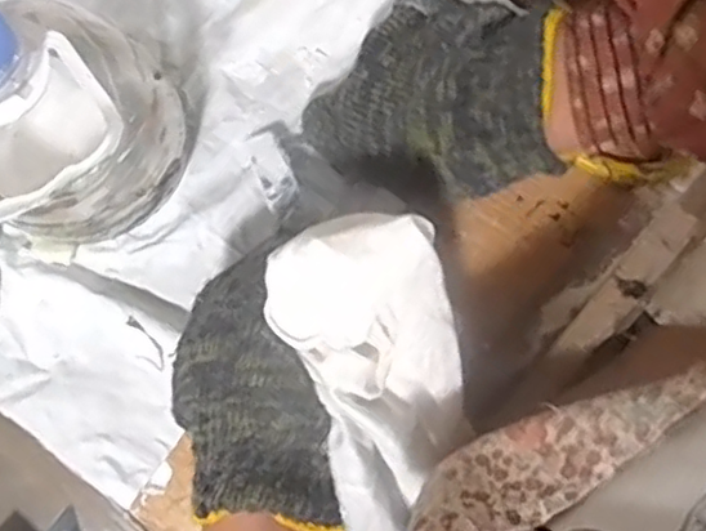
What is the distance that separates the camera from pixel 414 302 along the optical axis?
10.91 inches

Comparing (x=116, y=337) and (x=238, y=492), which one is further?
(x=116, y=337)

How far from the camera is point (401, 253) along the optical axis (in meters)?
0.266

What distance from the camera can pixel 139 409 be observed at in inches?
15.20

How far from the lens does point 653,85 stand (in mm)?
288

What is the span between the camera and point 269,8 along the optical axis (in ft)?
1.290

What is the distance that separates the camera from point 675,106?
0.946ft

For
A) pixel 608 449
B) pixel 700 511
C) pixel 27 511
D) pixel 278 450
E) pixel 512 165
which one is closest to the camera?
pixel 700 511

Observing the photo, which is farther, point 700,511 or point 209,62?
point 209,62

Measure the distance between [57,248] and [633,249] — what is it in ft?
0.929

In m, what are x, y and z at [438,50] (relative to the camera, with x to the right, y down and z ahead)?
(0.034, -0.086, 0.313)

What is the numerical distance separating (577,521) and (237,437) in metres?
0.110

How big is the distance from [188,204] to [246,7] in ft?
0.348

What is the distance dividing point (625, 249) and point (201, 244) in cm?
20.7

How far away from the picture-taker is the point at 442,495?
0.864ft

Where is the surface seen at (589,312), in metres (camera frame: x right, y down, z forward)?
(0.113, 0.021, 0.406)

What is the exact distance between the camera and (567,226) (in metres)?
0.401

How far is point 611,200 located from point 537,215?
0.037m

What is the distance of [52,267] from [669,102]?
27.9 centimetres

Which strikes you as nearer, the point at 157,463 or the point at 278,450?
the point at 278,450

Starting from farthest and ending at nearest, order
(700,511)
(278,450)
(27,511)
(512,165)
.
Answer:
(27,511)
(512,165)
(278,450)
(700,511)

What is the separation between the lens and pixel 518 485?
26.3cm

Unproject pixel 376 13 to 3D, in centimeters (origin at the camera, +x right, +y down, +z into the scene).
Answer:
(1.2, -13.0, 40.1)
